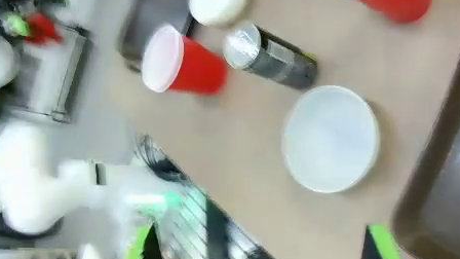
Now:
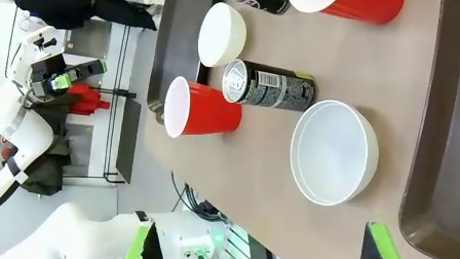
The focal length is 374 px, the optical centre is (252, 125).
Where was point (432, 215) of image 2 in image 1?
[424, 221]
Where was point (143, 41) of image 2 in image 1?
out of view
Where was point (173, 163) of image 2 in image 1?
[136, 115]
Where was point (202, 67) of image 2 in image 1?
[191, 21]
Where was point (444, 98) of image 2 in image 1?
[457, 111]
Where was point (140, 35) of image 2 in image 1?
out of view
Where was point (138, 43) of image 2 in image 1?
out of view
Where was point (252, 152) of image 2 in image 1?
[232, 120]
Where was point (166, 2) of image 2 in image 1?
out of view
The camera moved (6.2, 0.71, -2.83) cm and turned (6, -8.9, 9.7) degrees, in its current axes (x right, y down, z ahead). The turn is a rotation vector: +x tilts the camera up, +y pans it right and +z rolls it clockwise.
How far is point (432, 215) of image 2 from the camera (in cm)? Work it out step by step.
In image 1: (424, 221)
Lens distortion: too large to triangulate
Depth ≈ 32.7 cm
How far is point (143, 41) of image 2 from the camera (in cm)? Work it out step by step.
In image 1: out of view, so can't triangulate
Depth ≈ 384.2 cm
